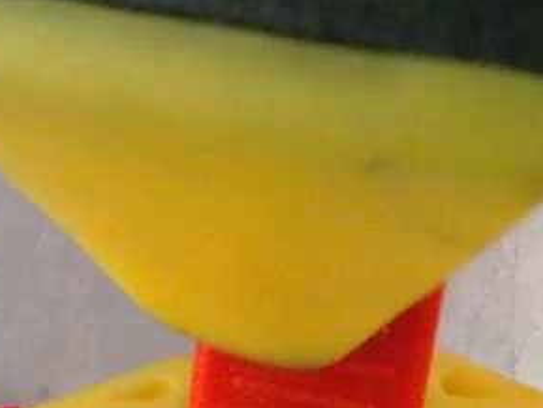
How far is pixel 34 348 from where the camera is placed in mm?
346

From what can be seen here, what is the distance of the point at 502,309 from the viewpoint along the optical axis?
0.25 m

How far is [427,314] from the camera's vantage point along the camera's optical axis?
67 millimetres

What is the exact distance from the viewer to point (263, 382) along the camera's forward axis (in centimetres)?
6.9

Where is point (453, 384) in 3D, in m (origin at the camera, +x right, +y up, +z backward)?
(0.021, -0.020, -0.086)

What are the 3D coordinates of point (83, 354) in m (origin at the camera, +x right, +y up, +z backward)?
(-0.081, -0.064, -0.332)

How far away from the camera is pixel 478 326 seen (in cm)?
25.3

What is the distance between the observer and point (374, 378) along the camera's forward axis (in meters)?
0.07

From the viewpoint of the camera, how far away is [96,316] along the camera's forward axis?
332mm

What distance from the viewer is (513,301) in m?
0.25

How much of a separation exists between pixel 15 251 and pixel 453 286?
0.694ft

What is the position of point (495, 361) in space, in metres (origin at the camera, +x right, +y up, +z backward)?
(0.074, -0.052, -0.249)

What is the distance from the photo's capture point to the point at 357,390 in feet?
0.23
